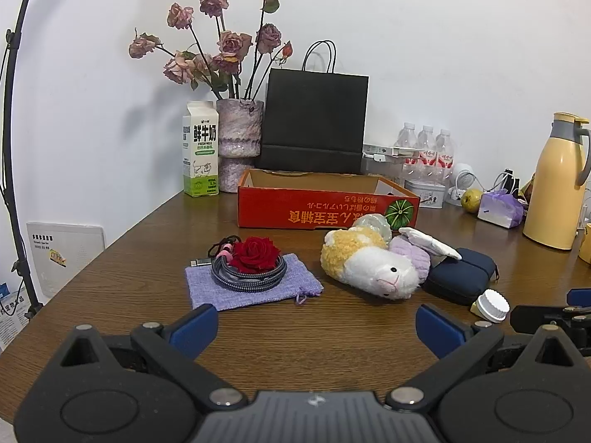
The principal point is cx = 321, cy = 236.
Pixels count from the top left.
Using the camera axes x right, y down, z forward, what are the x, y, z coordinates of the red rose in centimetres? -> (-7.2, 2.7, 34.8)
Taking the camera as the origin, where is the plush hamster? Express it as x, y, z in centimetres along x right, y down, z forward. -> (5.5, 3.4, 32.1)
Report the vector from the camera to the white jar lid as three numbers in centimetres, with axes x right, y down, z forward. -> (18.6, 8.1, 28.8)
